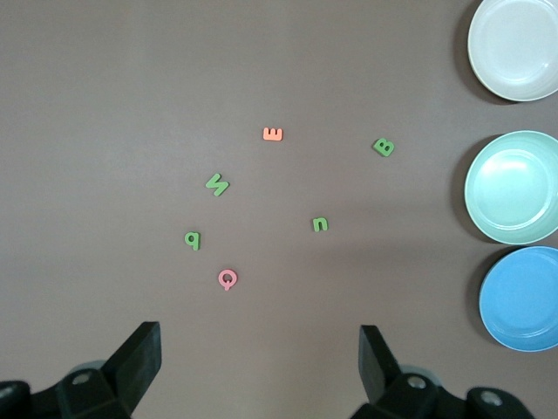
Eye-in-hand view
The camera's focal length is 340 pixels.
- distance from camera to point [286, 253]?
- 61.6 centimetres
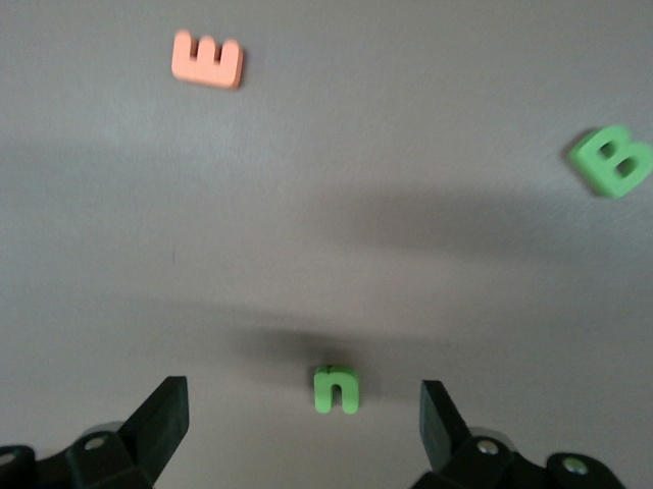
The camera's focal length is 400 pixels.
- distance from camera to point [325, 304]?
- 21.5 centimetres
